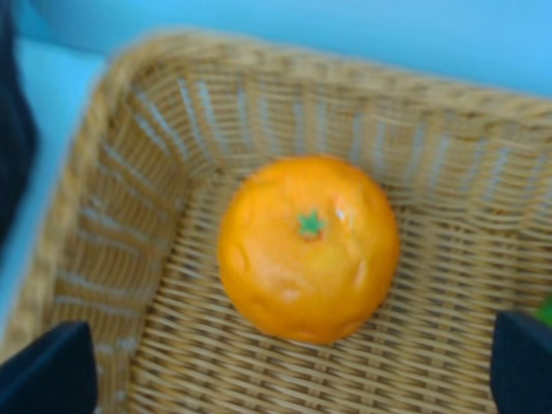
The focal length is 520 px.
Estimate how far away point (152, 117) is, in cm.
23.6
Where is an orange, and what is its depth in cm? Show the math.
Location: (309, 249)
Edge pixels: (295, 340), (322, 156)
Size in pixels = √((322 − 295)² + (340 − 156)²) = 186 px
Actual size ≈ 7.7 cm
Depth = focal length × actual size / size in pixels = 520 × 7.7 / 186 = 21.5 cm
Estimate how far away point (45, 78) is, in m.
0.293
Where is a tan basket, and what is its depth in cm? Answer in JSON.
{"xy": [194, 108], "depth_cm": 24.3}
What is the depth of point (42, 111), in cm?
28.6
